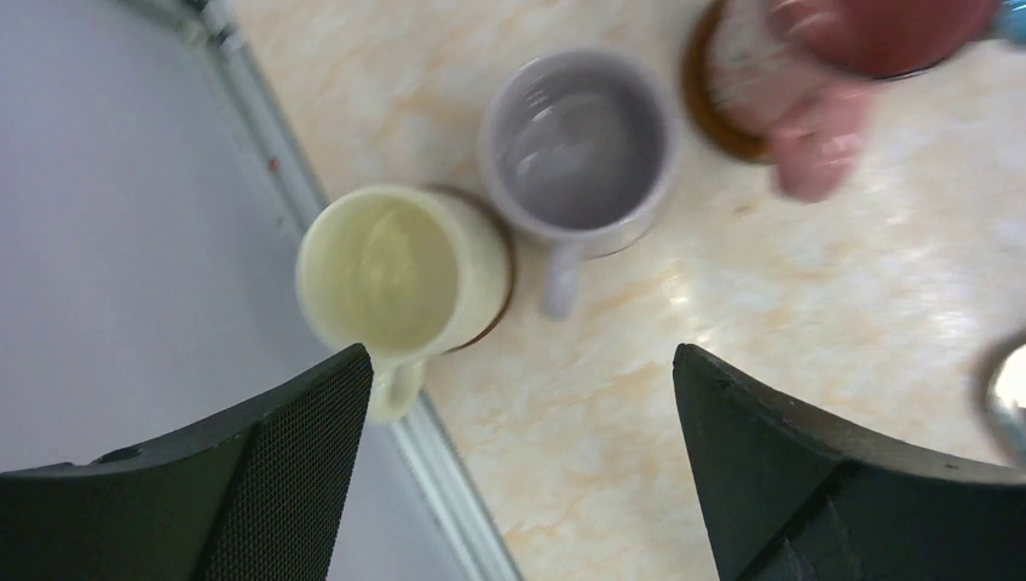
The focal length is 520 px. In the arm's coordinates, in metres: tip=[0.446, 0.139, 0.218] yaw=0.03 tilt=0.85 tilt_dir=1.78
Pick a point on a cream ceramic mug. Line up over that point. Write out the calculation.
Cream ceramic mug: at (404, 281)
Where the gripper would land: (581, 309)
Offset right in the picture ≈ -0.112 m
Offset up in the picture ≈ 0.018 m
Picture right, in the arm's axes = (cos(yaw), sin(yaw)) = (cos(0.03), sin(0.03)) = (1.000, 0.030)
Picture up, in the arm's axes = (-sin(yaw), cos(yaw)) = (-0.030, 1.000)
Move = offset right · picture right + offset up · picture up = -0.112 · (1.000, 0.030) + 0.018 · (-0.030, 1.000) = (-0.113, 0.015) m
Goal = tip + move = (0.446, 0.139) + (-0.113, 0.015) = (0.333, 0.154) m
Distance to move = √((-0.113)² + 0.015²) = 0.114 m
Lined up before moving (within 0.02 m)? 0.114 ≥ 0.02, so no
